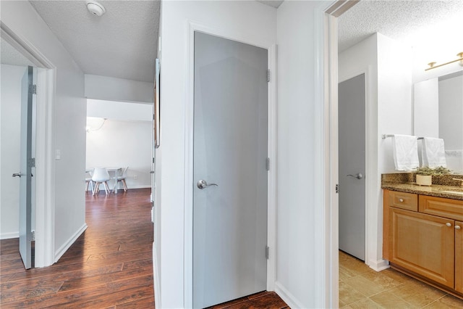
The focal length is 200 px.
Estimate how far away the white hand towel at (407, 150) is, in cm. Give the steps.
Edge pixels: (405, 135), (405, 171)
Real size ≈ 38.3 cm
Apparent size = 171 - 135 = 36 px
Distance = focal length × real size / apparent size = 200 × 38.3 / 36 = 212.8 cm
